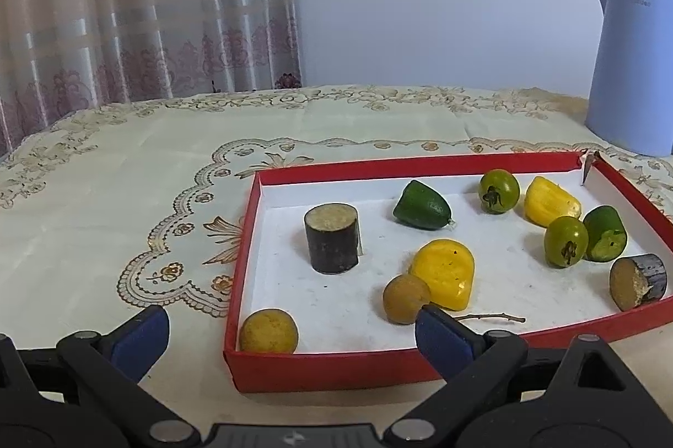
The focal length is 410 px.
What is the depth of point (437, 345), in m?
0.114
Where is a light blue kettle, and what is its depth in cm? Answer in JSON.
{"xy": [641, 104], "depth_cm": 37.3}
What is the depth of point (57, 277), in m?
0.280
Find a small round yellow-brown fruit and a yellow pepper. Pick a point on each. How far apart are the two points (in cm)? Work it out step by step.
Small round yellow-brown fruit: at (405, 295), depth ≈ 21.3 cm
Yellow pepper: at (445, 263), depth ≈ 22.7 cm
Gap in the image plane ≈ 3.2 cm
Depth gap = 22.7 − 21.3 = 1.4 cm
Straight-line distance = √(gap in the image plane² + depth gap²) = √(3.2² + 1.4²) = 3.5 cm
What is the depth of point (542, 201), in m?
0.280
